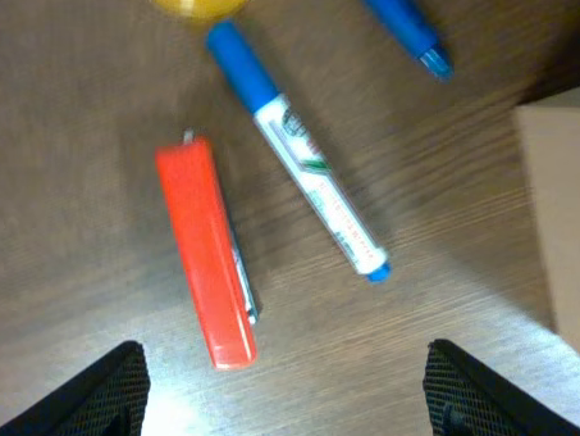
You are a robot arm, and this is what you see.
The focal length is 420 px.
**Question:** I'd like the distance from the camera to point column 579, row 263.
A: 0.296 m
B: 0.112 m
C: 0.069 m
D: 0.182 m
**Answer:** D

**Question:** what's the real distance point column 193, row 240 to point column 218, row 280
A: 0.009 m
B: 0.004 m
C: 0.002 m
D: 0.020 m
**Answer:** D

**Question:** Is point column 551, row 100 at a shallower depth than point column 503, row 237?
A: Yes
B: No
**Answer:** A

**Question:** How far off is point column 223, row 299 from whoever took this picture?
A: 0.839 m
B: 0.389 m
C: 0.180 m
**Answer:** C

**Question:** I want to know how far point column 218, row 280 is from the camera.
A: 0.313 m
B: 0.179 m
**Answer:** B

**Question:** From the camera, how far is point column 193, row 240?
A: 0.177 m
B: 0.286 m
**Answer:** A

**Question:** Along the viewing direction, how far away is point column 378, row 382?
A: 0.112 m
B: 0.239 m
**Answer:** B

